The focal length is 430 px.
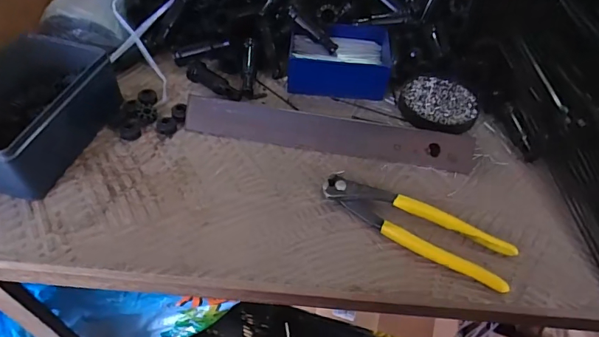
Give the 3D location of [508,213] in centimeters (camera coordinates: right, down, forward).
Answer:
(19.2, 4.2, 39.2)

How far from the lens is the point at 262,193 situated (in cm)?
39.0

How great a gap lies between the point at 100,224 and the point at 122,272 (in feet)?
0.171

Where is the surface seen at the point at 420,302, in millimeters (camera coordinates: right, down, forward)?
(94, 104, 334)

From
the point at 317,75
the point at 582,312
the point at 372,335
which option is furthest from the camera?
the point at 372,335

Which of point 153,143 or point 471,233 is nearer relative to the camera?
point 471,233

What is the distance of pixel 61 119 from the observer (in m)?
0.381

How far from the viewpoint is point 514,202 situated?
0.401m

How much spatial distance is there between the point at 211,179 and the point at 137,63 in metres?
0.195

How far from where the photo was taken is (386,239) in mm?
364

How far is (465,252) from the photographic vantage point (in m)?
0.363

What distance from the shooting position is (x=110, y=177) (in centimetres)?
39.6

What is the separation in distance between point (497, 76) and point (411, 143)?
0.492 ft

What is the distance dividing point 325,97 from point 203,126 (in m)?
0.142

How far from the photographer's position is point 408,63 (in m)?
0.490

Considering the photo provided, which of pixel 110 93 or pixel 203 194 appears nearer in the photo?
pixel 203 194

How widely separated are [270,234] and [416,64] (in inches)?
10.44

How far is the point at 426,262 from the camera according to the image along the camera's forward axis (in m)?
0.353

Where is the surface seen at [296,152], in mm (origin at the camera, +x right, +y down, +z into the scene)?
(-3, -16, 427)

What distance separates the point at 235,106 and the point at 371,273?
0.213 metres

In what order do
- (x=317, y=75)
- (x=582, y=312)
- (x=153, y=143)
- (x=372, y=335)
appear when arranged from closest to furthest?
(x=582, y=312), (x=153, y=143), (x=317, y=75), (x=372, y=335)

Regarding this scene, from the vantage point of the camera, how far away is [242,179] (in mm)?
399
